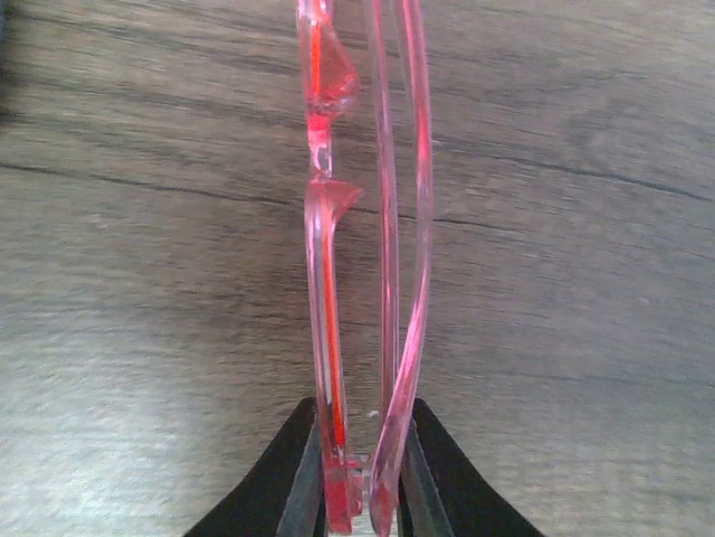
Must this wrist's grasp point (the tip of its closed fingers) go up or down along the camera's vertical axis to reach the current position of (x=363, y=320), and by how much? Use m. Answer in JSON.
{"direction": "up", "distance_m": 0.020}

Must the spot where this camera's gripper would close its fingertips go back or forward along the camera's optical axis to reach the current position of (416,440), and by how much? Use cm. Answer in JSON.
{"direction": "back", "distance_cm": 2.0}

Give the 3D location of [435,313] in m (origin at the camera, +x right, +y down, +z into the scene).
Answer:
(0.022, 0.013, 0.121)

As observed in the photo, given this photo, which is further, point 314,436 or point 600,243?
point 600,243

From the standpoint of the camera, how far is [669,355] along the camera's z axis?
133mm

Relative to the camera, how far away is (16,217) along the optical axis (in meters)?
0.10

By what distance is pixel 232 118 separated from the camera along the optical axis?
0.374 ft

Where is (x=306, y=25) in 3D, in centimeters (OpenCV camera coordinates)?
(-1.3, -6.6, 11.7)

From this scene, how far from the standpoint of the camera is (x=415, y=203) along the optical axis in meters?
0.12

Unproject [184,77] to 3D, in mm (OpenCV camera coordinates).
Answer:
(-44, -49, 112)

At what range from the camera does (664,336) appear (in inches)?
5.24

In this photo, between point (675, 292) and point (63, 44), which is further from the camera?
point (675, 292)

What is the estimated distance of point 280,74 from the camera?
11.6cm

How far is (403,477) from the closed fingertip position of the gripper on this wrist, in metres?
0.02

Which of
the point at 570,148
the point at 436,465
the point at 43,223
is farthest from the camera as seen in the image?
the point at 570,148

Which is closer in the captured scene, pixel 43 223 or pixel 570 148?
pixel 43 223

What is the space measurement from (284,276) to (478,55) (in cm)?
8.5

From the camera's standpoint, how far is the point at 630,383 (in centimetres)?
13.1

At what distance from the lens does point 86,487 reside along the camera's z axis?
0.11 m

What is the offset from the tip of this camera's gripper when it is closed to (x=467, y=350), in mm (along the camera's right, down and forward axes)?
(30, -11, 28)

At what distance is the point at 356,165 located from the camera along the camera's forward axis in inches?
4.66

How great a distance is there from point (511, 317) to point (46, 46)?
141 millimetres

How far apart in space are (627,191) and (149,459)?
155 mm

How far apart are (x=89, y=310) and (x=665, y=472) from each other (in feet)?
0.56

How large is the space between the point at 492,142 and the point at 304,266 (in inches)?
2.54

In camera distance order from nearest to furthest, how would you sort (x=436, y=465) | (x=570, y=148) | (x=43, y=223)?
(x=436, y=465)
(x=43, y=223)
(x=570, y=148)

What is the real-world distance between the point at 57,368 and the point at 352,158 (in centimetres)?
9.1
